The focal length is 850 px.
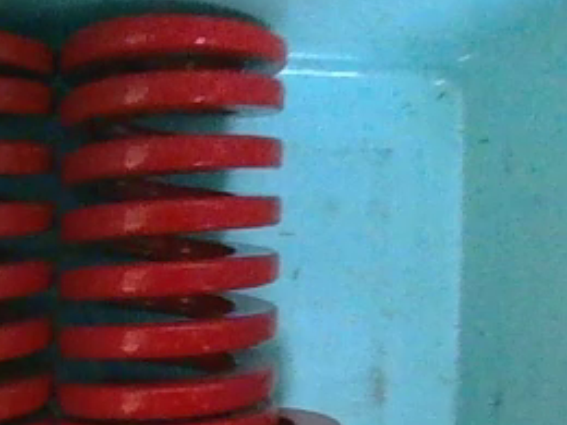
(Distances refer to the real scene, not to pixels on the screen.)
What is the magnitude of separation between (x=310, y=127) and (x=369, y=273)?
2.5 cm

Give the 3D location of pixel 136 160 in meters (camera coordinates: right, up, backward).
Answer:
(-0.018, 0.006, -0.103)

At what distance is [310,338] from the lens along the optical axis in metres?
0.135

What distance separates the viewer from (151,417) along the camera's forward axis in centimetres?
10.2

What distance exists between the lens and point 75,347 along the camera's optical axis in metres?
0.105

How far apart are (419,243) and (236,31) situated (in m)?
0.049

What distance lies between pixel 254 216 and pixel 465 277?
0.045 m

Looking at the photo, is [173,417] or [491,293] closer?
[173,417]

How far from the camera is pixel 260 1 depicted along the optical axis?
111 millimetres

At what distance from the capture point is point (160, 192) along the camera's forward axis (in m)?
0.110

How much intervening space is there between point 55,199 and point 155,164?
0.74 inches

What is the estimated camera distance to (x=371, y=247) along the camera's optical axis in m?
0.137

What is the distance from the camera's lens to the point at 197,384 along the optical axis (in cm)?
10.4

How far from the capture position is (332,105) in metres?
0.137

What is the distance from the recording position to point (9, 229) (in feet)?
0.338

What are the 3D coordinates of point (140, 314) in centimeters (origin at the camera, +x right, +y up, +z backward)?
(-1.8, -1.3, -10.9)

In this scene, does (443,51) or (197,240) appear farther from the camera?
(443,51)

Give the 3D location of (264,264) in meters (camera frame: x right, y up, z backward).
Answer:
(-0.002, -0.007, -0.108)

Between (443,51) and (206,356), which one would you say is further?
(443,51)
